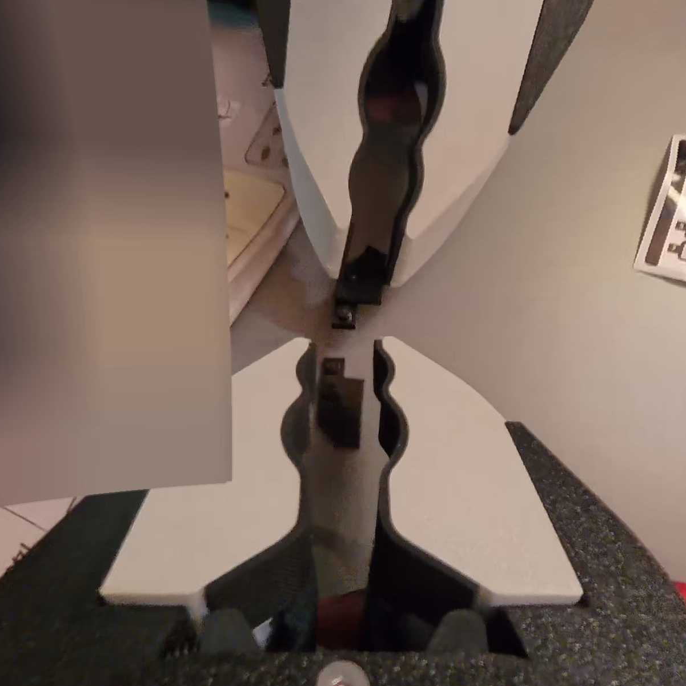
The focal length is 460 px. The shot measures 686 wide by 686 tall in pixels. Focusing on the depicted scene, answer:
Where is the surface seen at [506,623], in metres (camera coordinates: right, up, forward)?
(0.022, -0.038, 0.058)

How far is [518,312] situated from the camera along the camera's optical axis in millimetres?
171

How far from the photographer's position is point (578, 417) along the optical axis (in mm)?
154

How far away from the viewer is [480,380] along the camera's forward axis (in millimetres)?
163

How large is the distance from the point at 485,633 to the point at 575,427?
4.52 inches

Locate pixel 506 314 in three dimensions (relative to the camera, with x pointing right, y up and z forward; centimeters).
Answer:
(6.1, 0.9, 17.1)

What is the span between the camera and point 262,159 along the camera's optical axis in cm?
20.7

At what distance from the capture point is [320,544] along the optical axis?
149mm

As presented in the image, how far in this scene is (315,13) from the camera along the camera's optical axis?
0.127 meters

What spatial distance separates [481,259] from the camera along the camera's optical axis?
0.593 ft

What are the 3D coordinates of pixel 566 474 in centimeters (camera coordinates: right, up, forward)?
(4.0, -2.4, 8.1)

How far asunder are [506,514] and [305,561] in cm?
3.4

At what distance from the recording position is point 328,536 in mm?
150

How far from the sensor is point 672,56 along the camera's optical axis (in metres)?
0.205
